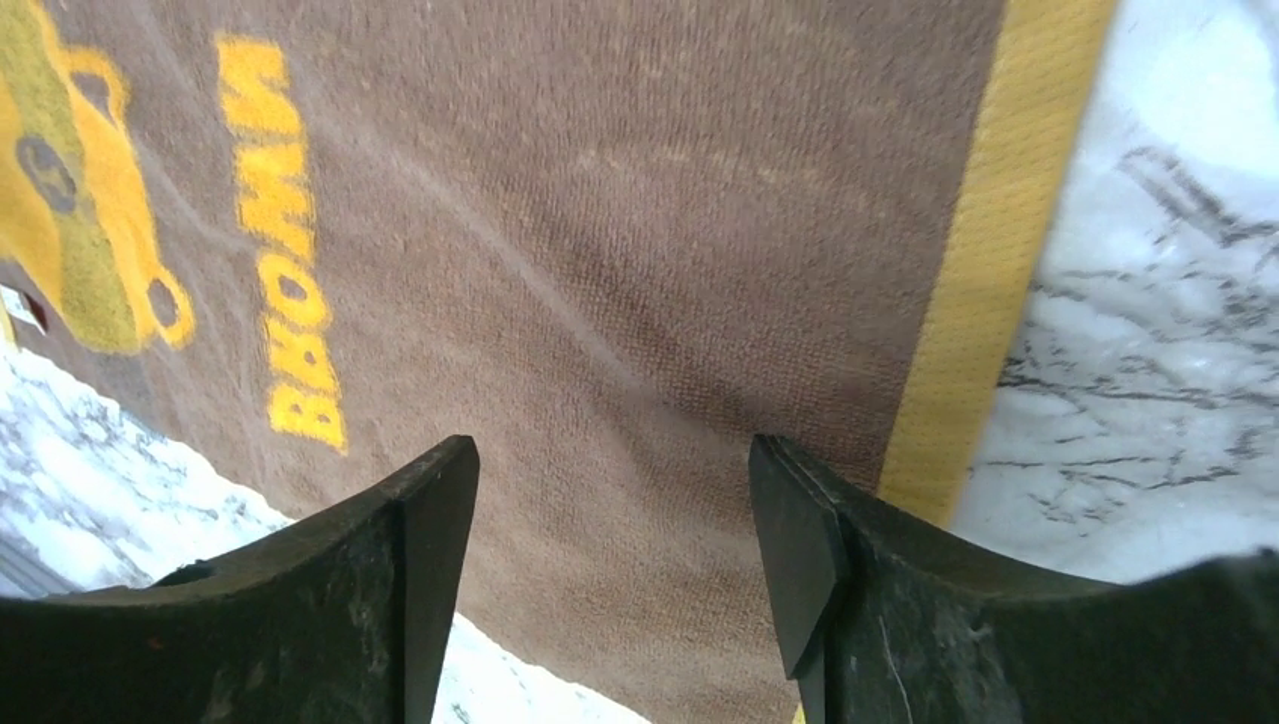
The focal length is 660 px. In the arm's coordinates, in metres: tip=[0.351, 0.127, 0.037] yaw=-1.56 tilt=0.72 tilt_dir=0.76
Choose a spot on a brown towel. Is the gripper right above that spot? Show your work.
Brown towel: at (575, 230)
Going straight down, the gripper lands at: (658, 413)
Error right in the picture ≈ -0.023 m
Error up in the picture ≈ 0.044 m
Picture right, in the arm's axes = (cos(yaw), sin(yaw)) = (cos(-1.56), sin(-1.56)) = (0.011, -1.000)
Picture up, in the arm's axes = (-sin(yaw), cos(yaw)) = (1.000, 0.011)
Move = error right * picture right + error up * picture up = -0.023 * (0.011, -1.000) + 0.044 * (1.000, 0.011) = (0.044, 0.023) m
Goal = tip + move = (0.351, 0.127) + (0.044, 0.023) = (0.395, 0.150) m
Distance to move = sqrt(0.044^2 + 0.023^2) = 0.050 m
Lined up (within 0.02 m)? 0.050 >= 0.02, so no
